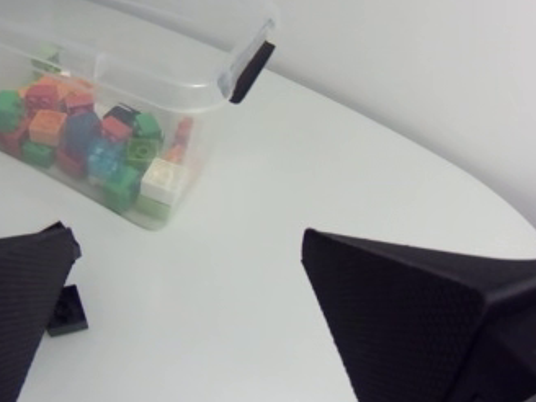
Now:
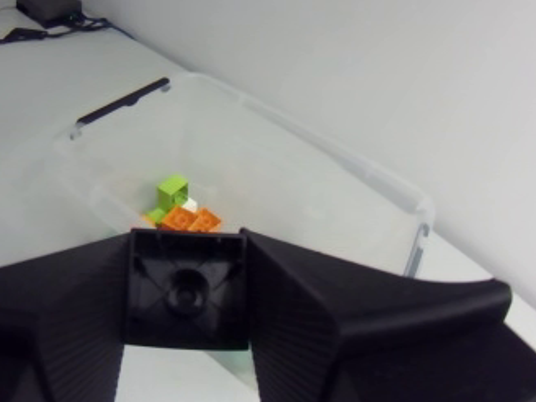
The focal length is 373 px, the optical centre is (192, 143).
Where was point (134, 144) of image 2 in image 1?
[5, 11]
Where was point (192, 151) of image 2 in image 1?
[61, 23]
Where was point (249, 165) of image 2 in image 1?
[109, 20]
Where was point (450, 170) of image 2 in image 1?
[320, 30]
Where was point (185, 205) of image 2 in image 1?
[60, 75]
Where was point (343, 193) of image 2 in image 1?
[193, 19]
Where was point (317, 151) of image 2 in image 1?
out of view
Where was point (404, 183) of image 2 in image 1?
out of view
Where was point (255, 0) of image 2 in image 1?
out of view
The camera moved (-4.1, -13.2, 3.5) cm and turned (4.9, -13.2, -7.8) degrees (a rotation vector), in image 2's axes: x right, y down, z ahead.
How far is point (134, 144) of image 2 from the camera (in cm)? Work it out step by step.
Match in image 1: (5, 11)
Lens distortion: too large to triangulate
Estimated depth: about 35.8 cm
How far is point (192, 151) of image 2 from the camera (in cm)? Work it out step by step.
Match in image 1: (61, 23)
Lens distortion: too large to triangulate
Estimated depth: about 42.0 cm
